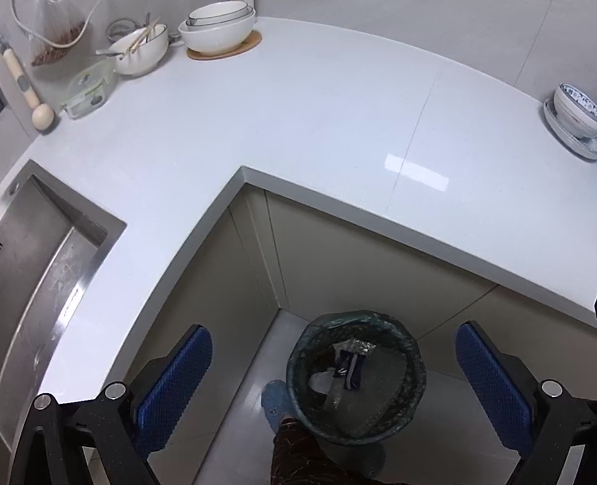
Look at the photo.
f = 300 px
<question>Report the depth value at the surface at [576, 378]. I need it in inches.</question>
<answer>16.7 in from the camera.</answer>
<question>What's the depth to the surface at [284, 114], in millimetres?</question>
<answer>Depth: 417 mm.</answer>
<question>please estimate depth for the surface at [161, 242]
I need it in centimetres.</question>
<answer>Approximately 32.1 cm.</answer>
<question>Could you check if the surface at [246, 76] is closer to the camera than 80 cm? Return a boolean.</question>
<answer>true</answer>
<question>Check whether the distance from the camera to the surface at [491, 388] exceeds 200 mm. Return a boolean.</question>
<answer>false</answer>
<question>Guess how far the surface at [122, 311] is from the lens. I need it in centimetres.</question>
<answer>Around 28.3 cm.</answer>
